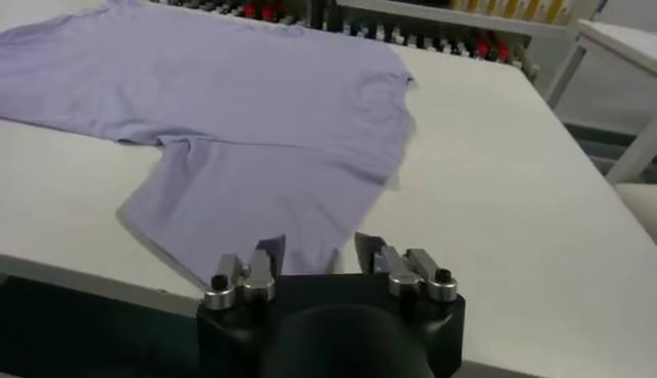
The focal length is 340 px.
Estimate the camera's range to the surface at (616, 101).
2.005 meters
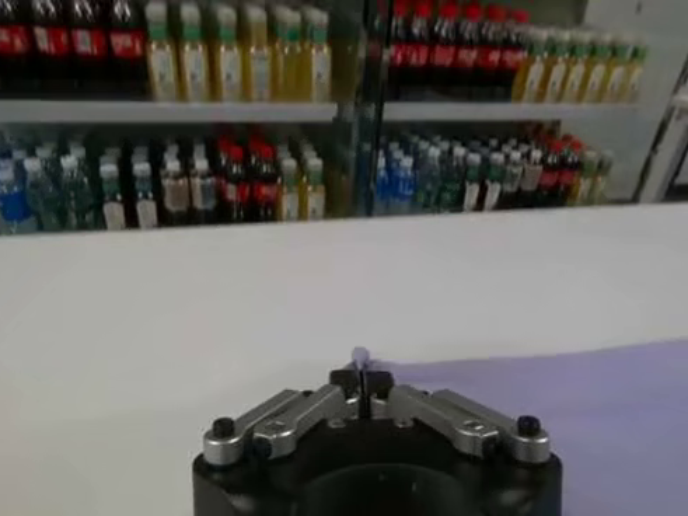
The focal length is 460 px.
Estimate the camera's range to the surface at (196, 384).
0.243 meters
